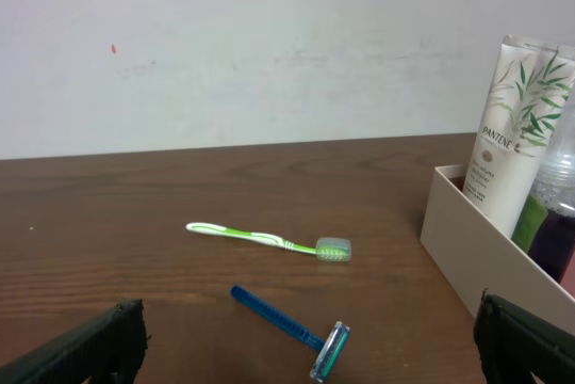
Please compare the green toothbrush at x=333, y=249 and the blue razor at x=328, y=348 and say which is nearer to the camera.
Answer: Pretty sure it's the blue razor.
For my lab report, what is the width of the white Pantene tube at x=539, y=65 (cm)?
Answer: 5.2 centimetres, roughly.
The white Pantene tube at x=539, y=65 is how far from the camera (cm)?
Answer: Approximately 23.4 centimetres.
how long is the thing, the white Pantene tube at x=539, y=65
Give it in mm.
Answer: 127 millimetres.
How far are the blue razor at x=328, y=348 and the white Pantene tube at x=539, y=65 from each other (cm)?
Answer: Roughly 24.9 centimetres in a straight line.
